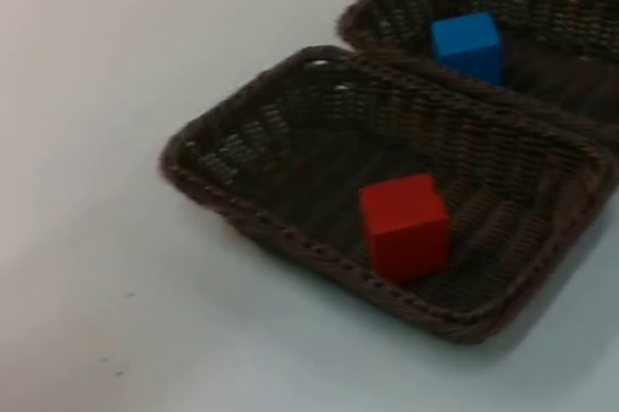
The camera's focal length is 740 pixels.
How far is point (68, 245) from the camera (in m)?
0.57
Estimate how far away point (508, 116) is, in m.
0.54
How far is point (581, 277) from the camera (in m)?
0.52
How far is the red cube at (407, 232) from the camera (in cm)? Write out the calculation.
True size ~ 6.8 cm
Edges: (394, 180), (418, 276)
Size in the image = sqrt((418 - 394)**2 + (276 - 180)**2) = 99 px
Distance from the camera = focal length * true size / size in the image = 740 * 6.8 / 99 = 50.8 cm
